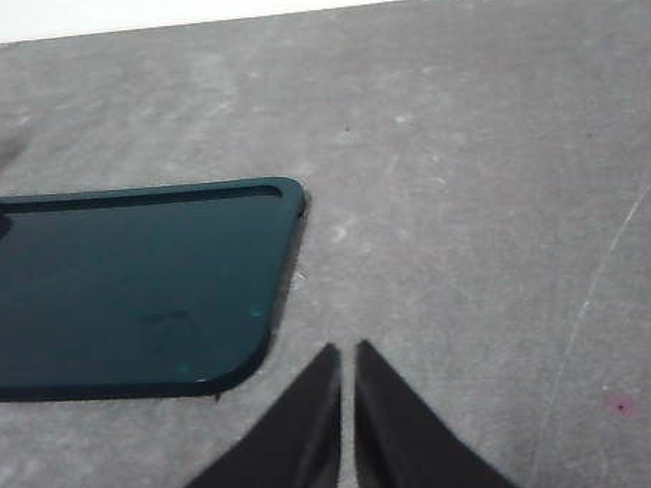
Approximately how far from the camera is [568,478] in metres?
0.224

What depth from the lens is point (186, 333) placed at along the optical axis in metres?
0.308

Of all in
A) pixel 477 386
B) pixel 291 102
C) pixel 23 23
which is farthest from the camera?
pixel 23 23

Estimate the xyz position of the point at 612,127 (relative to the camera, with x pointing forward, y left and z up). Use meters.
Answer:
(0.404, -0.182, 0.074)

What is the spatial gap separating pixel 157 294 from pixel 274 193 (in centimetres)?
9.8

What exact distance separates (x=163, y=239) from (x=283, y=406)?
29.3 centimetres

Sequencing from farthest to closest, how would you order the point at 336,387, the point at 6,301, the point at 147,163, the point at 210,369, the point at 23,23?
the point at 23,23, the point at 147,163, the point at 6,301, the point at 210,369, the point at 336,387

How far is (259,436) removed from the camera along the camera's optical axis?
0.089 metres

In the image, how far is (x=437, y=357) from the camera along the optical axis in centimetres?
27.5

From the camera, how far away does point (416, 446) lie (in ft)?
0.278

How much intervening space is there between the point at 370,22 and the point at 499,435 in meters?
0.489

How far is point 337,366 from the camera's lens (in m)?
0.111

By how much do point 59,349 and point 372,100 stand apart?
0.287m

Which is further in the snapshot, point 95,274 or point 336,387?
point 95,274

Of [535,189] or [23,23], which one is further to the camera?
[23,23]

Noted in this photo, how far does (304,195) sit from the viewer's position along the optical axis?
1.291ft

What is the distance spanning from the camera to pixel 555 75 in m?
0.477

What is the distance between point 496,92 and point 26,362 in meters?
0.348

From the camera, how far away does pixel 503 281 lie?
1.006 feet

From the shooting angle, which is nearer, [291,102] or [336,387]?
[336,387]

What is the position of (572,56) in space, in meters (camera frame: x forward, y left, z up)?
(0.498, -0.194, 0.147)

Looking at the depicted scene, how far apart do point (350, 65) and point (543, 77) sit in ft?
0.537

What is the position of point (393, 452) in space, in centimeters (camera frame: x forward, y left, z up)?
(8.4, -0.9, -2.6)
